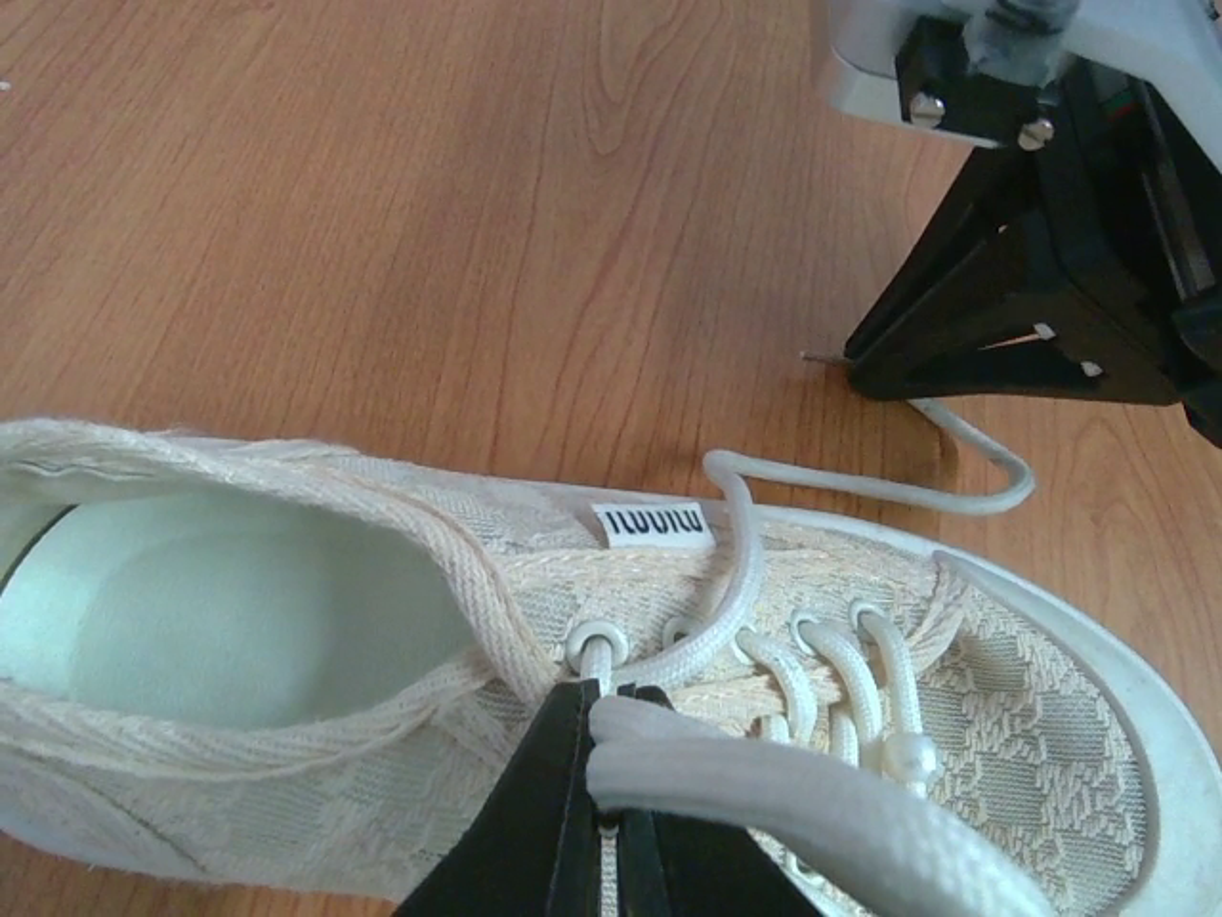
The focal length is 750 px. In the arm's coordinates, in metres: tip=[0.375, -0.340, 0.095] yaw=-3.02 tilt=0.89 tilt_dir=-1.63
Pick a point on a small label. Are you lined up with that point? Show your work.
Small label: at (631, 524)
Going straight down, the gripper lands at: (609, 731)
Error right in the image ≈ 0.007 m
Error up in the image ≈ 0.033 m
Image right, in the arm's axes = (cos(yaw), sin(yaw)) = (cos(-3.02), sin(-3.02)) = (-0.993, -0.121)
Image up, in the arm's axes = (-sin(yaw), cos(yaw)) = (0.121, -0.993)
Move = error right × image right + error up × image up = 0.007 × (-0.993, -0.121) + 0.033 × (0.121, -0.993) = (-0.003, -0.034) m
Goal = tip + move = (0.375, -0.340) + (-0.003, -0.034) = (0.372, -0.374) m
Distance to move = √((-0.003)² + (-0.034)²) = 0.034 m
Lined up (within 0.02 m)? 0.034 ≥ 0.02, so no
